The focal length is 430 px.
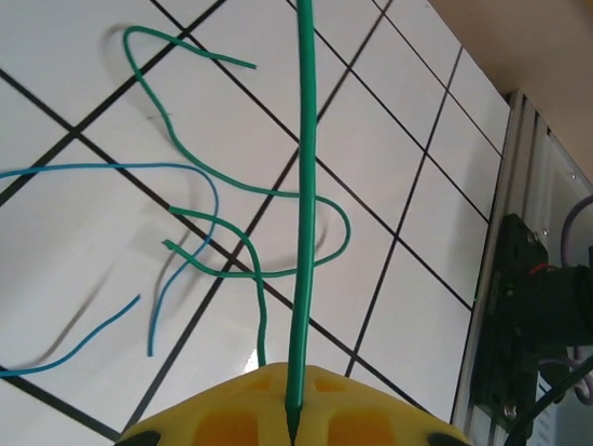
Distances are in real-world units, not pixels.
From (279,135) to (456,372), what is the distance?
0.217 meters

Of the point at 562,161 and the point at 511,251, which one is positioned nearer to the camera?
the point at 511,251

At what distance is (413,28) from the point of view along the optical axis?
0.432m

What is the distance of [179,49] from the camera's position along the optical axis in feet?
0.825

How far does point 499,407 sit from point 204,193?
0.271 meters

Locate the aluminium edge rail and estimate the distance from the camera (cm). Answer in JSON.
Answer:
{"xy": [536, 174], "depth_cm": 50.7}

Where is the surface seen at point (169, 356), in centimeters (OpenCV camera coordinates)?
(-6.0, 6.3, 19.8)

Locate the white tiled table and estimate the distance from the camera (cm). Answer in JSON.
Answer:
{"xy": [398, 131], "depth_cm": 36.3}

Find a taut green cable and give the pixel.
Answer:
(306, 131)

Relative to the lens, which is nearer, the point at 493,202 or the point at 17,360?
the point at 17,360

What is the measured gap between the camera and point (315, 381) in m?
0.081

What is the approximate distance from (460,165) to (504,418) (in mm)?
221

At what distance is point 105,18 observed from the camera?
0.228 m

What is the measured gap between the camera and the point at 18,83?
19.2 centimetres

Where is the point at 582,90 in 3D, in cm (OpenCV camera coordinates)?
(34.9, -16.2, 52.5)

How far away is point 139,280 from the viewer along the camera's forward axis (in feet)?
0.656

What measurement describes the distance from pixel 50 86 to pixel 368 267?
0.702 feet

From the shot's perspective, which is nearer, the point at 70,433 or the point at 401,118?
the point at 70,433

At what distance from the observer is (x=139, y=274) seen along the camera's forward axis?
0.658 ft

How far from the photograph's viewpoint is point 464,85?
462 millimetres
